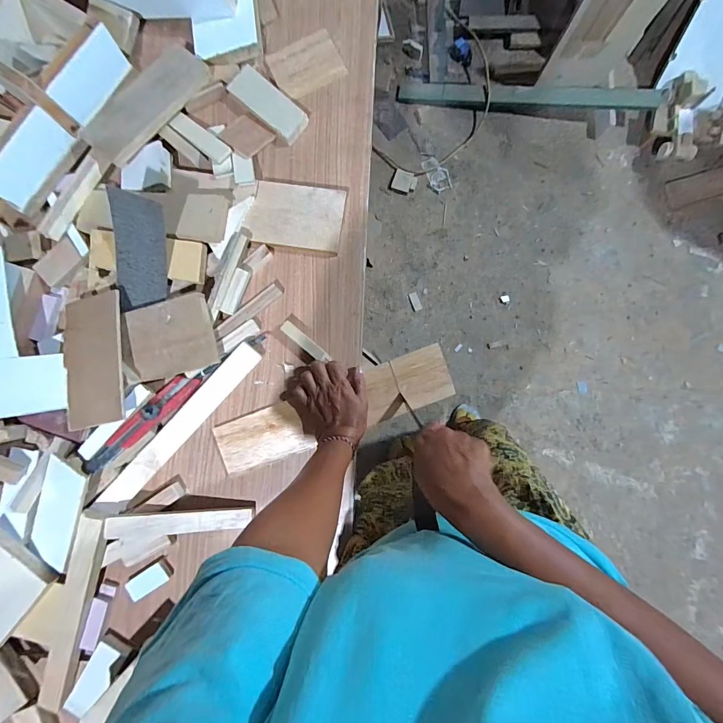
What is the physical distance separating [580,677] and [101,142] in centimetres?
69.7

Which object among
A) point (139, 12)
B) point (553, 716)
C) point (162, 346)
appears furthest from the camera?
point (139, 12)

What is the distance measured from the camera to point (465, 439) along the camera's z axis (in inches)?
13.95

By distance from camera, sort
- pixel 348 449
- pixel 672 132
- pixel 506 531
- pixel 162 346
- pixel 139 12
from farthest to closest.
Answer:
1. pixel 672 132
2. pixel 139 12
3. pixel 162 346
4. pixel 348 449
5. pixel 506 531

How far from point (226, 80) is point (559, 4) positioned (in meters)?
1.40

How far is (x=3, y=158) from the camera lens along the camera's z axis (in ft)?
1.49

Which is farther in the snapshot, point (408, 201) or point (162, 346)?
point (408, 201)

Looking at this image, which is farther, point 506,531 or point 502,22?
point 502,22

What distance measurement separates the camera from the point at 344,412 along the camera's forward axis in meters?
0.46

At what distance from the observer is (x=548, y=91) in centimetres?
121.1

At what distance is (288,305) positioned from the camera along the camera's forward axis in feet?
1.69

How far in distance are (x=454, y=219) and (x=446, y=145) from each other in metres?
0.27

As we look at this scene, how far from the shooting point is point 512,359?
4.085 ft

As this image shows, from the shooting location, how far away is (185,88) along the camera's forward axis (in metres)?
0.51

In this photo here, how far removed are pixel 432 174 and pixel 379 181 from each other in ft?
0.64

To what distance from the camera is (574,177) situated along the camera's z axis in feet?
4.17

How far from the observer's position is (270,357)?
0.51 m

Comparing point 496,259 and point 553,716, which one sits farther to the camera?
point 496,259

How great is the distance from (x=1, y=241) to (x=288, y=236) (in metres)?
0.41

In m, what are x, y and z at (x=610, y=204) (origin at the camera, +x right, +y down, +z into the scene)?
(0.876, -0.553, 1.271)

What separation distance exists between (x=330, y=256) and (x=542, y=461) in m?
1.07

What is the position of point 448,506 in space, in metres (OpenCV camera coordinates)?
(0.075, 0.126, 0.313)

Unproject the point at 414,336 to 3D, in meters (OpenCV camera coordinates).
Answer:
(0.186, -0.089, 1.265)
